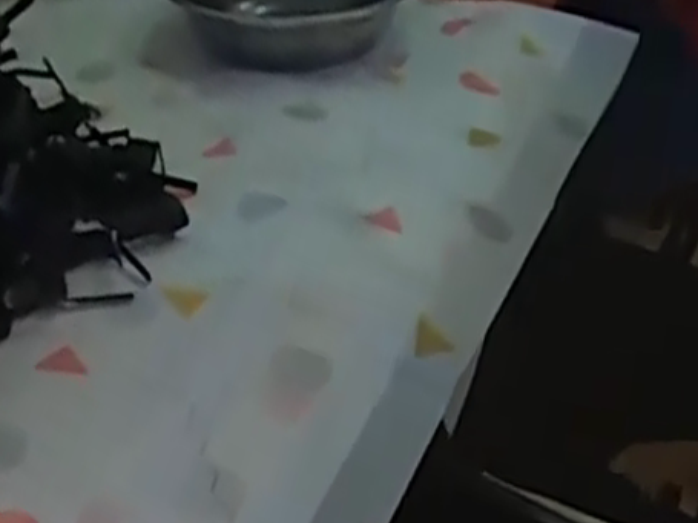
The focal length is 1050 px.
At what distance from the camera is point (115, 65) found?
0.812 metres

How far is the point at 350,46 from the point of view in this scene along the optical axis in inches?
31.11

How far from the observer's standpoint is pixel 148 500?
450mm

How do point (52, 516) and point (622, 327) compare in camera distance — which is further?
point (622, 327)

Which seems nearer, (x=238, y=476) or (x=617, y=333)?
(x=238, y=476)

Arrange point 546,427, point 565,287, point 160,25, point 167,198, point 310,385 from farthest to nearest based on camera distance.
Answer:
point 546,427, point 565,287, point 160,25, point 167,198, point 310,385

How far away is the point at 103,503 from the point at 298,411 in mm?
104

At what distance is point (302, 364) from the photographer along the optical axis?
0.521 meters

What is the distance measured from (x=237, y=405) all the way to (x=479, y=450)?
646 mm

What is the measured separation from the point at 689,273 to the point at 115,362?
0.704 meters

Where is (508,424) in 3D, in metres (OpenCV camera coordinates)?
(0.161, 0.165, 1.078)

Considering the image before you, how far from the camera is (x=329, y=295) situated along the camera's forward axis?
57.0cm

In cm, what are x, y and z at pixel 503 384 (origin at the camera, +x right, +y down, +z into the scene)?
(15.2, 12.0, 104.4)

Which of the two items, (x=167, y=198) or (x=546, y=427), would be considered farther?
(x=546, y=427)

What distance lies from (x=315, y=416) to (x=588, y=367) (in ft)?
1.949

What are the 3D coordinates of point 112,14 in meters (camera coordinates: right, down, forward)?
(-0.193, -0.202, 0.850)

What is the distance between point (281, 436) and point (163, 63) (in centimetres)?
43.2

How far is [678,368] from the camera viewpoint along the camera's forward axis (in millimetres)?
1057

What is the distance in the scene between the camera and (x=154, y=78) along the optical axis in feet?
2.551

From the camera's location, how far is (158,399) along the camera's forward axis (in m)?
0.510

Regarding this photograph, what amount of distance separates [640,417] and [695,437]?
7.7cm

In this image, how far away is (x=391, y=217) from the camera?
2.065 feet

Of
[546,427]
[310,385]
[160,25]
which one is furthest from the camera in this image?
[546,427]
